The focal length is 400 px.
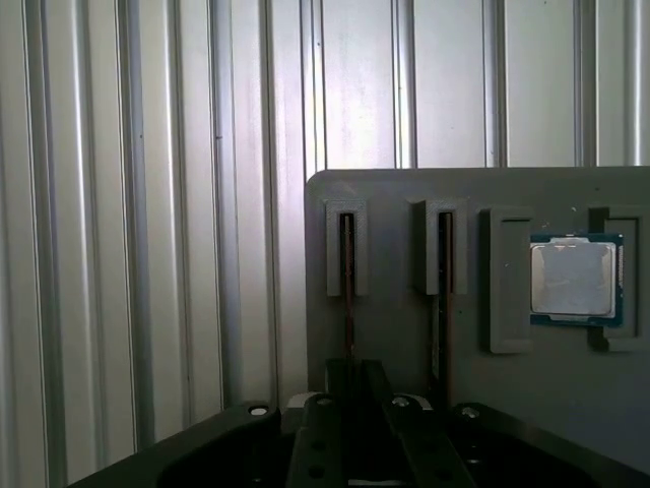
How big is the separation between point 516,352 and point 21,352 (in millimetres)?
212

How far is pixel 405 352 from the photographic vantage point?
0.552 ft

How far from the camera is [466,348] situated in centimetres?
16.8

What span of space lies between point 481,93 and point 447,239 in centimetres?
7.2

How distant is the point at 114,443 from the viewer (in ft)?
0.58

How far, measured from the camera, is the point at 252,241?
0.17 metres

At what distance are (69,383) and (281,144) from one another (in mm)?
142

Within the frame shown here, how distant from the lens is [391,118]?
17.3 cm

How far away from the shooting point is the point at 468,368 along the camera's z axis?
0.555ft

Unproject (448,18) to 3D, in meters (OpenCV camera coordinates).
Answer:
(0.053, -0.099, 0.171)

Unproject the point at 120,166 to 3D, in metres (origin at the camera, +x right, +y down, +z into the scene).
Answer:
(-0.090, -0.036, 0.174)

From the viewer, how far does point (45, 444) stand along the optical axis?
0.583ft

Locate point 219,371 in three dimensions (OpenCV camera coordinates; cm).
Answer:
(-4.7, 5.4, 17.6)

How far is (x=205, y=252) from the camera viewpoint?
17.5cm

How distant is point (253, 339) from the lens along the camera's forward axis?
176 millimetres

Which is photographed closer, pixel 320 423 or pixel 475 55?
pixel 320 423

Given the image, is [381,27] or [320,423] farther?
[381,27]

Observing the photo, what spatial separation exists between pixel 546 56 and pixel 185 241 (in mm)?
176

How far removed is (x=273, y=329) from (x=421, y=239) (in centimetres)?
7.5

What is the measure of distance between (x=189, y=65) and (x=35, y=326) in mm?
134
